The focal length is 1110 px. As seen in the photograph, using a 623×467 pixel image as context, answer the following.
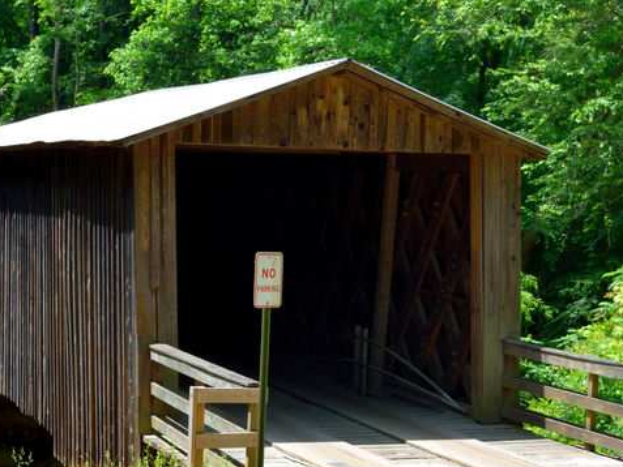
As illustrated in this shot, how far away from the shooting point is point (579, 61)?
1918cm

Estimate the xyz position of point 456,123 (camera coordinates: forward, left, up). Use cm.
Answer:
(1125, -144, 110)

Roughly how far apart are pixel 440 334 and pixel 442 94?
36.0 ft

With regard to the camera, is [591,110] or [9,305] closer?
[9,305]

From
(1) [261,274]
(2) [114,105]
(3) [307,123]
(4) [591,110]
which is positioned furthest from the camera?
(4) [591,110]

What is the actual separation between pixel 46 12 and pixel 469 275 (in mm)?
23070

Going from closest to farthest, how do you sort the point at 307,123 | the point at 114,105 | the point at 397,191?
the point at 307,123 → the point at 397,191 → the point at 114,105

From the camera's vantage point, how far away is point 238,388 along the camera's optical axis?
26.5 ft

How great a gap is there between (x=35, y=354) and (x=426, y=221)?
479 cm

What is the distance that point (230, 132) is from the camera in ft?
33.3

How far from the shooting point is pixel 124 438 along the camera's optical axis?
9.76 metres

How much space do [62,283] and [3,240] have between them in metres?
2.46

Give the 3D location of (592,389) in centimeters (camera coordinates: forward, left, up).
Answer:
(1031, -257, -143)

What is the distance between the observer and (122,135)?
9.20 meters

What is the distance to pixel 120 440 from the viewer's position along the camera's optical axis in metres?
9.86

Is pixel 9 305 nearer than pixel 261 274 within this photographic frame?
No

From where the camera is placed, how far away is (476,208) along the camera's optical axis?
11.5 m

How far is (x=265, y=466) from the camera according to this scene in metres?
9.19

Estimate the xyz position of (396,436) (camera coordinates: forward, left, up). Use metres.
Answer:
(10.68, -0.81, -1.95)

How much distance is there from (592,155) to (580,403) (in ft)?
30.4

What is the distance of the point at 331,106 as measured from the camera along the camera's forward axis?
35.2 feet

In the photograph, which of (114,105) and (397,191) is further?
(114,105)

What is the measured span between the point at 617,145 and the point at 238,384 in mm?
12148
